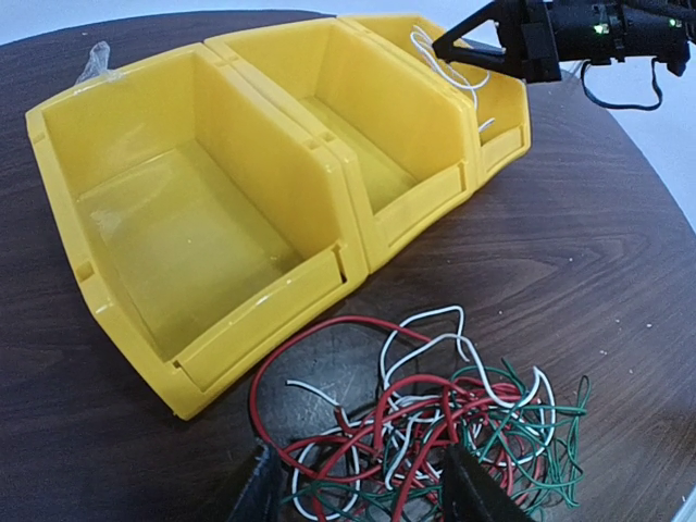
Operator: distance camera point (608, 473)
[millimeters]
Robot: about 204 millimeters
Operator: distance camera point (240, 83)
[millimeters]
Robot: about 177 millimeters
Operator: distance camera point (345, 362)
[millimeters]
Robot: about 201 millimeters
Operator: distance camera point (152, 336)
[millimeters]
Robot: about 173 millimeters
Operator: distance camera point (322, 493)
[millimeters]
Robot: about 161 millimeters
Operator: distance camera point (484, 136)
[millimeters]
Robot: about 338 millimeters
